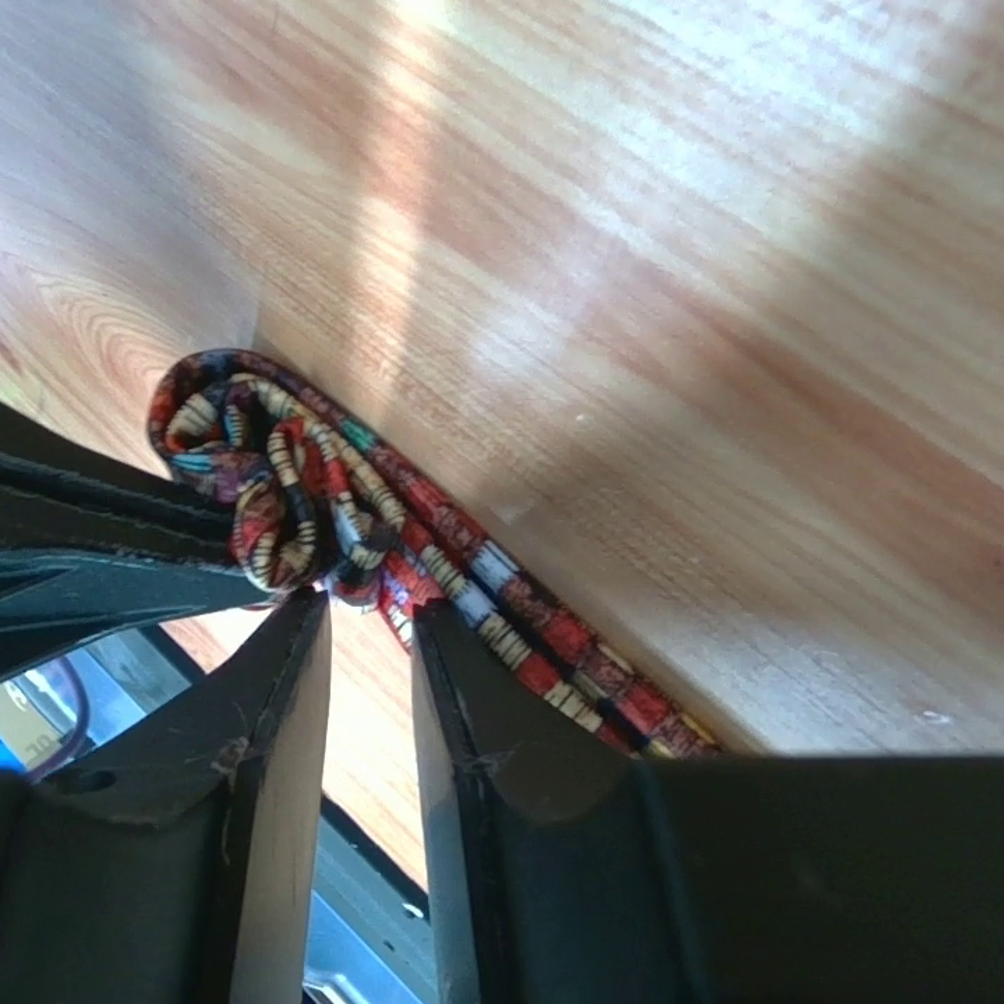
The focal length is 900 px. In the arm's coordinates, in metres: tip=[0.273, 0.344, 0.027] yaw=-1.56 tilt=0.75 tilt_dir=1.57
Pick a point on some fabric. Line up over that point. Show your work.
Fabric: pixel (347, 525)
Going straight down, the gripper lands at: (367, 602)
Gap right in the image ≈ -0.004 m
Gap up in the image ≈ 0.018 m
Image right, in the arm's axes = (cos(yaw), sin(yaw)) = (cos(-1.56), sin(-1.56)) = (0.011, -1.000)
Image up, in the arm's axes = (-sin(yaw), cos(yaw)) = (1.000, 0.011)
Move = gap right * image right + gap up * image up = -0.004 * (0.011, -1.000) + 0.018 * (1.000, 0.011) = (0.018, 0.004) m
Goal = tip + move = (0.273, 0.344) + (0.018, 0.004) = (0.291, 0.348) m
Length of the move = sqrt(0.018^2 + 0.004^2) = 0.018 m
Lined up before the move (within 0.02 m)? 0.018 < 0.02, so yes
